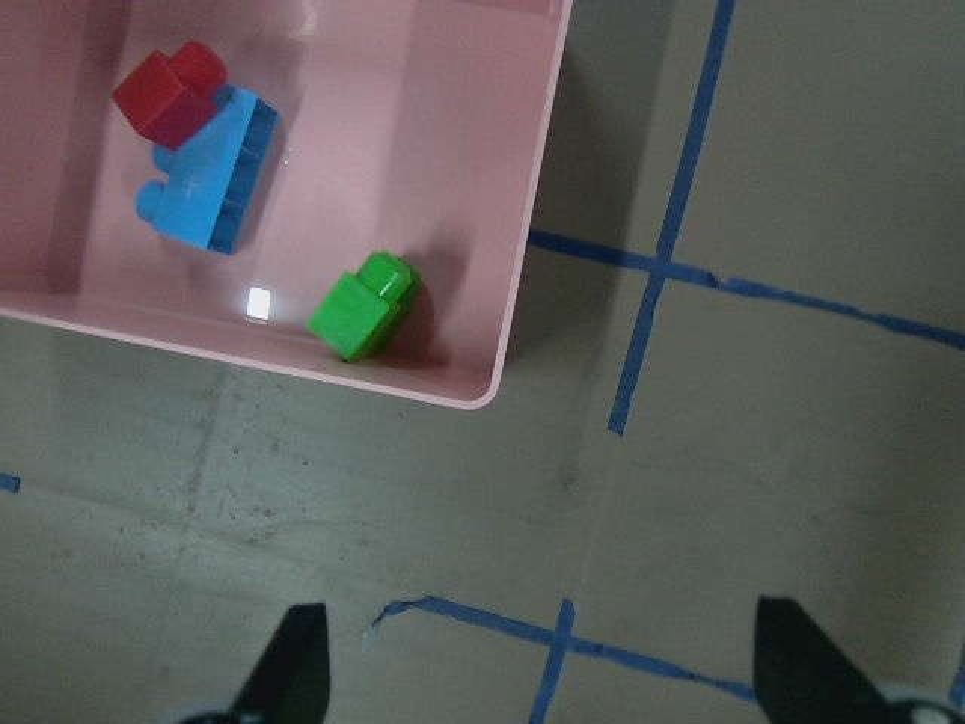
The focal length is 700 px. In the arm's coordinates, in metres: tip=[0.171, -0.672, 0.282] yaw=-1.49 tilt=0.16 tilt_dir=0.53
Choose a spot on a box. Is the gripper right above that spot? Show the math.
Box: at (413, 104)
Spot straight below the gripper: (542, 477)
Offset right in the picture ≈ -0.071 m
Offset up in the picture ≈ 0.227 m
Picture right, in the arm's axes = (cos(yaw), sin(yaw)) = (cos(-1.49), sin(-1.49)) = (0.081, -0.997)
Picture up, in the arm's axes = (-sin(yaw), cos(yaw)) = (0.997, 0.081)
Move = offset right · picture right + offset up · picture up = -0.071 · (0.081, -0.997) + 0.227 · (0.997, 0.081) = (0.221, 0.089) m
New position = tip + move = (0.171, -0.672) + (0.221, 0.089) = (0.392, -0.583) m
Length of the move = √(0.221² + 0.089²) = 0.238 m
Lined up (within 0.02 m)? 0.238 ≥ 0.02, so no
